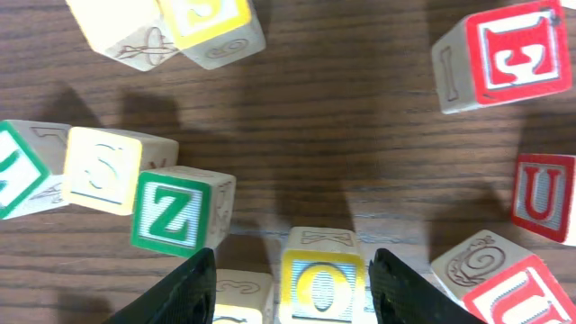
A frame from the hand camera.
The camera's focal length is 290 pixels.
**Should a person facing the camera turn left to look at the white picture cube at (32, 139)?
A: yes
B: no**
B

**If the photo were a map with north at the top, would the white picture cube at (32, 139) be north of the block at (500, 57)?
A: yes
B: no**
B

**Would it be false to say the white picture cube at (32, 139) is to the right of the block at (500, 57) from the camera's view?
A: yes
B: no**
A

